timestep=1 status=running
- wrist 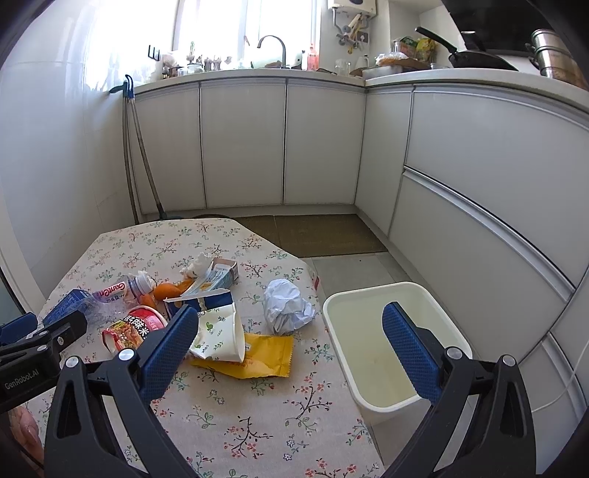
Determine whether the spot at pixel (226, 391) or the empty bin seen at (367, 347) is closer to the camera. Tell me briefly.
The spot at pixel (226, 391) is nearer.
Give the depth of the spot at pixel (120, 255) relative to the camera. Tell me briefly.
Its depth is about 43.9 cm.
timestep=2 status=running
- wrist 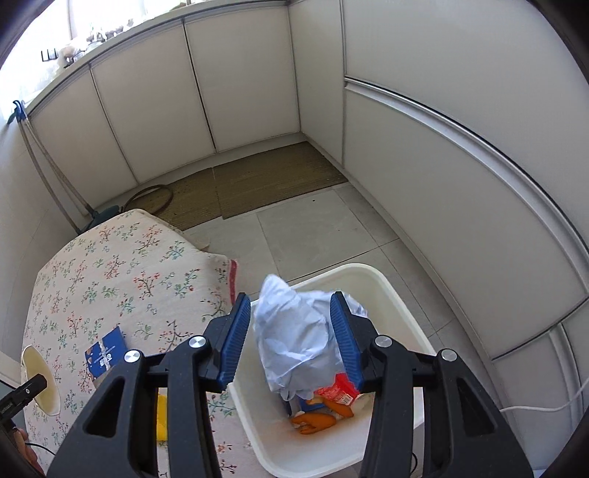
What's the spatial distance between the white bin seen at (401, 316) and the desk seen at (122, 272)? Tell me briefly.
Best guess: 44.5 cm.
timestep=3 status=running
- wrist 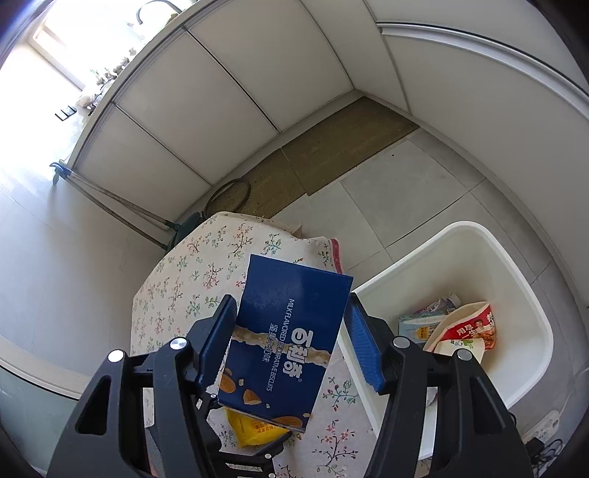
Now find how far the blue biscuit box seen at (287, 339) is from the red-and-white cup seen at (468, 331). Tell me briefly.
Just about 34.2 cm.
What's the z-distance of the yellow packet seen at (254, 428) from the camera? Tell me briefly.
It's about 22.3 cm away.
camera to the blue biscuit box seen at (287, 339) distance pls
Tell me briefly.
Estimated at 9.9 cm.
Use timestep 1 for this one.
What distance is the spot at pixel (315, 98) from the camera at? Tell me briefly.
91.0 cm or so.
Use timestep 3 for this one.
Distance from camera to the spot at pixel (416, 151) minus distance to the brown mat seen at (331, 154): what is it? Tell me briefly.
Something like -19.7 cm.
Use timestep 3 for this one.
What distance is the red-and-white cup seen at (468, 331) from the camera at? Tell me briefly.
Looks like 26.0 cm.
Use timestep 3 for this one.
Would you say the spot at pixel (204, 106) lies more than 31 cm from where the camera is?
Yes.
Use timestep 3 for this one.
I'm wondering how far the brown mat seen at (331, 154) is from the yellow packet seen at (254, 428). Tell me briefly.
It's about 84.1 cm.
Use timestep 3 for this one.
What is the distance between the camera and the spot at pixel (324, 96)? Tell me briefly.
I'd say 82.8 cm.
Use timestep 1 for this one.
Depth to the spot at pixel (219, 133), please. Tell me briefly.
I'd say 93.7 cm.
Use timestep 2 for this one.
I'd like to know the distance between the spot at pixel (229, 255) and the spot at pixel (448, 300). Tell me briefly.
That's roughly 61.7 cm.
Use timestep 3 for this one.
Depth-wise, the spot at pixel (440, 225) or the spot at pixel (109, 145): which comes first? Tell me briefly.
The spot at pixel (440, 225), by the look of it.
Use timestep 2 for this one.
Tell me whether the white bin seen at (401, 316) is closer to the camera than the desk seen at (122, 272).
Yes.
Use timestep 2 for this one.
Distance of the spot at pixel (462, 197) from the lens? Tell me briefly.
The spot at pixel (462, 197) sits about 31.7 cm away.
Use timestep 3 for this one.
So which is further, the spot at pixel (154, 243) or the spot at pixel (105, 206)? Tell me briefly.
The spot at pixel (154, 243), I'd say.
